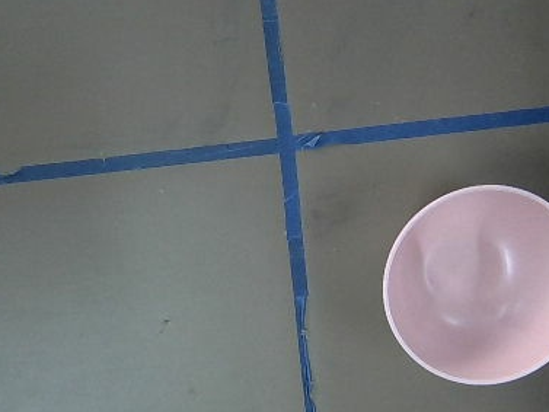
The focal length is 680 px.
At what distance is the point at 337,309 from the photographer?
446mm

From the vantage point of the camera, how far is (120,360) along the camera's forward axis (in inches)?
17.88

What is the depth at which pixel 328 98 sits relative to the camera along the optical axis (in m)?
0.428

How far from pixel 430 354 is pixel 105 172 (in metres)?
0.234

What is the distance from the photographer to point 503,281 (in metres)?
0.430

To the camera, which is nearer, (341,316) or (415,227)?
(415,227)

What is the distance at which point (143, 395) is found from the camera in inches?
17.99

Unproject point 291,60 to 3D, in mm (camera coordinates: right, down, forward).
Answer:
(11, -90, 426)

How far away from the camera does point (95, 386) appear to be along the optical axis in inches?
18.00

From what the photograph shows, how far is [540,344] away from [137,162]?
27.4cm

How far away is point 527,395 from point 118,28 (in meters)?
0.359

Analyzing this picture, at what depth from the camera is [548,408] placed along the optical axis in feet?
1.474

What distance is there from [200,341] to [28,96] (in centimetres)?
19.2

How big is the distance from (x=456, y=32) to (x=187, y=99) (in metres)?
0.171

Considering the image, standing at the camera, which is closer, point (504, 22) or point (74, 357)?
point (504, 22)

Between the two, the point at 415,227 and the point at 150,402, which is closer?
the point at 415,227

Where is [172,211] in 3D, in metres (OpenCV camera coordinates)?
(-0.066, 0.004, 0.440)

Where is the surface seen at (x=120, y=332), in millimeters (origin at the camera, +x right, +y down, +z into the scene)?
(-104, 85, 452)

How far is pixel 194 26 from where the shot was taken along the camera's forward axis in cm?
42.6

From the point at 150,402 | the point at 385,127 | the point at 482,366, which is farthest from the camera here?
the point at 150,402

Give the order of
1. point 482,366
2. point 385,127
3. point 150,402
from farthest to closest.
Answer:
point 150,402 → point 385,127 → point 482,366

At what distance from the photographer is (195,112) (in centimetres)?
43.2

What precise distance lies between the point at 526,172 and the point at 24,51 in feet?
1.066
